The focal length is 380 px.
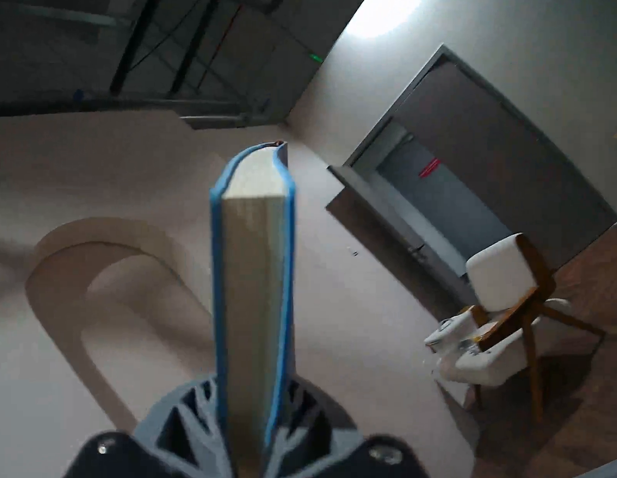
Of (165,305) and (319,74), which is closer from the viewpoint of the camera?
(165,305)

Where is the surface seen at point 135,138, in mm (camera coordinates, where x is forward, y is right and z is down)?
(2192, -1041, -635)

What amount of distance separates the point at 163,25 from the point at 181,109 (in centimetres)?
93.7

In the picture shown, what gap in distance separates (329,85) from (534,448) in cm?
351.9

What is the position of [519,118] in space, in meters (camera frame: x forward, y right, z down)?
(3.169, 1.763, -1.004)

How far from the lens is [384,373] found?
2.102 meters

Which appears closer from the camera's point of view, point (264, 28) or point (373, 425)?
point (373, 425)

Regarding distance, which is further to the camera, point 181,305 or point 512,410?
point 512,410

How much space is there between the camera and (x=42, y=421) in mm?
933

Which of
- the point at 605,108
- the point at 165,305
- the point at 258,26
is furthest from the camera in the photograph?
the point at 258,26

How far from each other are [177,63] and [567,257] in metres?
3.967

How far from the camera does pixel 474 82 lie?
3256 millimetres

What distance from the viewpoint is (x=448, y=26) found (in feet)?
10.657

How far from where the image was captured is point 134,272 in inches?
69.29

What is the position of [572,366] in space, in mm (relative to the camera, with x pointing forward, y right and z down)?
(2068, 1523, 706)

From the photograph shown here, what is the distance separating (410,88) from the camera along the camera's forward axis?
3506 millimetres

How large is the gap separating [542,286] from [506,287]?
29.1cm

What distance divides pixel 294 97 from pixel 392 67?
1.288 metres

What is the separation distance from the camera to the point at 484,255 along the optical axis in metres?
2.423

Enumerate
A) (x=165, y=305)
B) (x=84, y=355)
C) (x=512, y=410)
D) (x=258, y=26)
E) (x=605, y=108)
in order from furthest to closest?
(x=258, y=26) → (x=605, y=108) → (x=512, y=410) → (x=165, y=305) → (x=84, y=355)

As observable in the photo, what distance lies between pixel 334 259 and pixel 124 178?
176.0cm

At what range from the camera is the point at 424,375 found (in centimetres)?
232.0

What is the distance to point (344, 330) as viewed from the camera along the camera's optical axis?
214.2 centimetres
